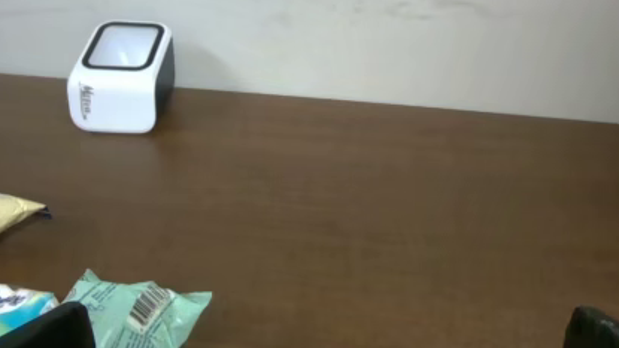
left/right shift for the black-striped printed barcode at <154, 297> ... 9.7cm to the left
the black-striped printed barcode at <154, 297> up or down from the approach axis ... down
